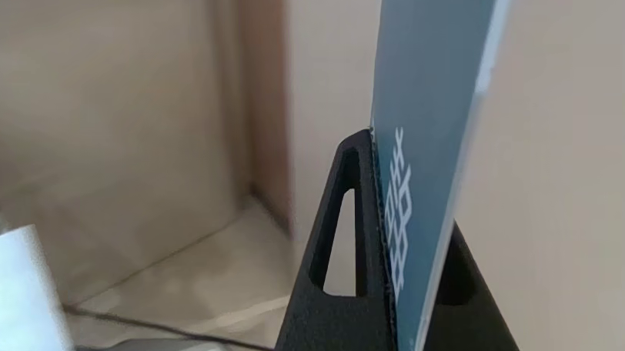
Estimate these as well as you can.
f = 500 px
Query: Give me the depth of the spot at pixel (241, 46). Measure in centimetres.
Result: Around 97.1 centimetres
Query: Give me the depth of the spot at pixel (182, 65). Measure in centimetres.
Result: Around 89.8 centimetres
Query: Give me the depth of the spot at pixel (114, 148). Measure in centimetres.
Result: Around 90.0 centimetres
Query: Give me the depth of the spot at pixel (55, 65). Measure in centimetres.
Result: Around 75.5 centimetres
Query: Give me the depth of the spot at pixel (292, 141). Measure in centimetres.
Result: Around 73.0 centimetres
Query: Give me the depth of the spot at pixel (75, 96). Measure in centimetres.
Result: Around 80.0 centimetres
